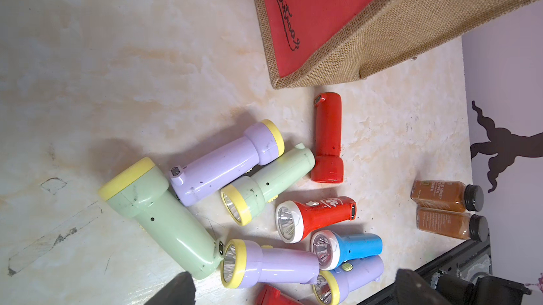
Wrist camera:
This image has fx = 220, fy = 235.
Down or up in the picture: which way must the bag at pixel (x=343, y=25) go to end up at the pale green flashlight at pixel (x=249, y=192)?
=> down
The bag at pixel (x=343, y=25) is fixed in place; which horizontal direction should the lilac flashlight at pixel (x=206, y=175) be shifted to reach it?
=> right
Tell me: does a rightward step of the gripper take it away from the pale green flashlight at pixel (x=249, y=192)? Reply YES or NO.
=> YES
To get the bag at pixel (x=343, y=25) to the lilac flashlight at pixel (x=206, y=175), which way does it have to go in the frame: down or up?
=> down
